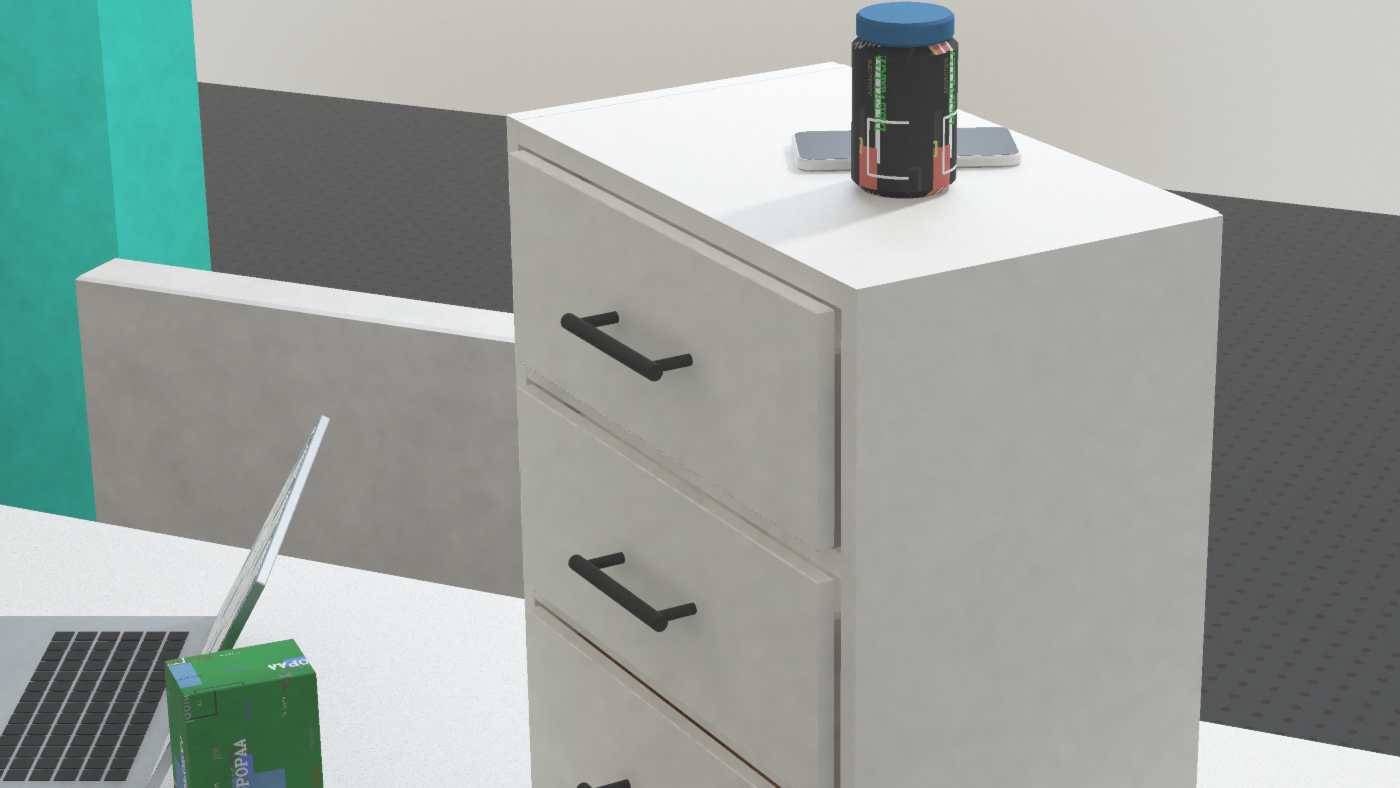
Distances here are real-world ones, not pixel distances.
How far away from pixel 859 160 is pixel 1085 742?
15.49 inches

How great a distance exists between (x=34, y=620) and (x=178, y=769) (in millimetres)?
451

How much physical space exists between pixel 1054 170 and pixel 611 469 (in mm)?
352

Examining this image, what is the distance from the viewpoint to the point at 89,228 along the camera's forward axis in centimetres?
479.1

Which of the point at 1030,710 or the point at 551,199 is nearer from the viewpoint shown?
the point at 1030,710

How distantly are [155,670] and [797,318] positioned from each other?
2.925ft

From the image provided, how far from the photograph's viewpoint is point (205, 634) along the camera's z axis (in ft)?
8.418

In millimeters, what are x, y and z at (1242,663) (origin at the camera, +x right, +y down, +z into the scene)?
(774, 385, 4442)

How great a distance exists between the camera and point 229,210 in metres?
6.584

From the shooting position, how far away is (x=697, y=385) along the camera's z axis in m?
1.934

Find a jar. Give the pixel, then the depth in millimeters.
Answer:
(904, 100), 1905 millimeters

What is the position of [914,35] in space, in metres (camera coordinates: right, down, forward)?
(0.131, -0.218, 1.894)

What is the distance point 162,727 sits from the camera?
240.7 centimetres

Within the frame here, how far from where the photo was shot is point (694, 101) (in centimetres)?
215.6

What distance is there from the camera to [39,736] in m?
2.393

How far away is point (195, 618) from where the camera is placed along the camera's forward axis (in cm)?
259.6

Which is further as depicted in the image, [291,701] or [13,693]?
[13,693]

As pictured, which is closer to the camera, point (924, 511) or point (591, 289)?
point (924, 511)
